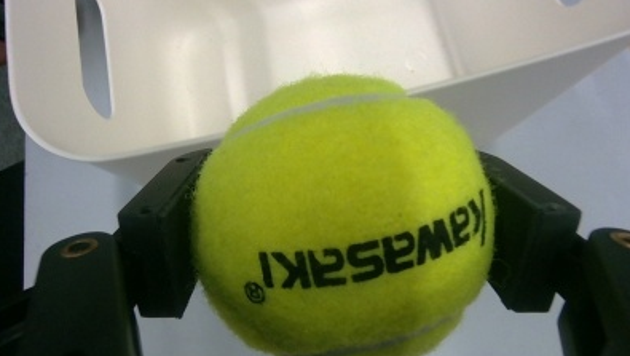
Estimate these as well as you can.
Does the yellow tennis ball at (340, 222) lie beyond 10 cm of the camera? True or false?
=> False
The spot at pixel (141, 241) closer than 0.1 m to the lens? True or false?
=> True
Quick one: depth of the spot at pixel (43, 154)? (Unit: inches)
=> The depth is 10.9 in.
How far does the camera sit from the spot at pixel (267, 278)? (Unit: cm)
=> Depth: 6.7 cm.
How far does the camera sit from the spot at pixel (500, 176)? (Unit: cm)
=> 8.8 cm.
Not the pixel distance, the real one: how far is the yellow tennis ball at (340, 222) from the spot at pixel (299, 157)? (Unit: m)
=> Roughly 0.015 m.
